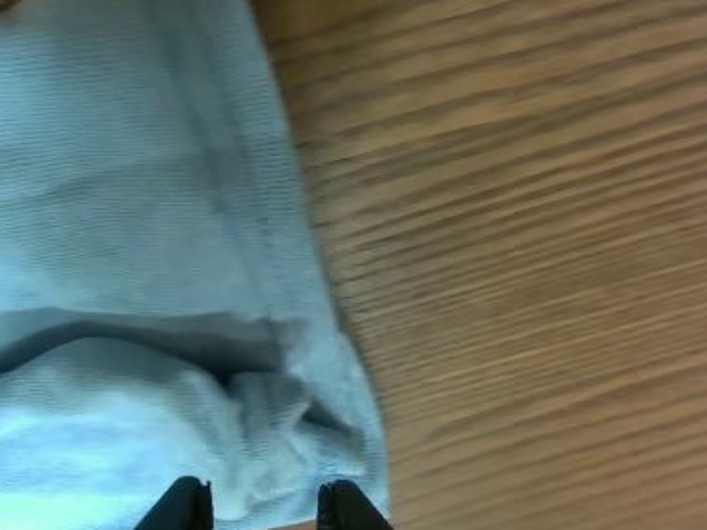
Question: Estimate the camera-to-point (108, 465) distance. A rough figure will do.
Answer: 15 centimeters

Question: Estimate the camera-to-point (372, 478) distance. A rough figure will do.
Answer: 19 centimeters

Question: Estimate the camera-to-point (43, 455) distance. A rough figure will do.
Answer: 14 centimeters

